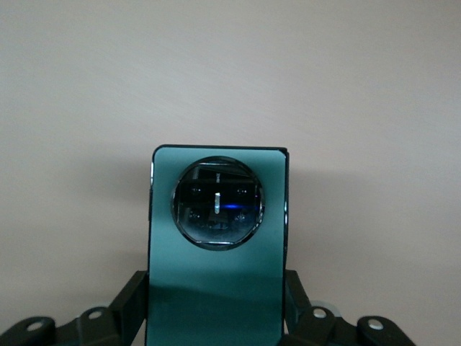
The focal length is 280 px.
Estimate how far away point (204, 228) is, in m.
0.137
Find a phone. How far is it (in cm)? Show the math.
Pixel: (218, 210)
Edge pixels: (149, 244), (286, 248)
Size in the image = sqrt((286 - 149)**2 + (248 - 244)**2) = 137 px
Actual size ~ 6.8 cm
Distance from the camera = focal length * actual size / size in the image = 280 * 6.8 / 137 = 13.9 cm
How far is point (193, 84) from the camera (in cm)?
20.3
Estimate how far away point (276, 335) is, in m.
0.135
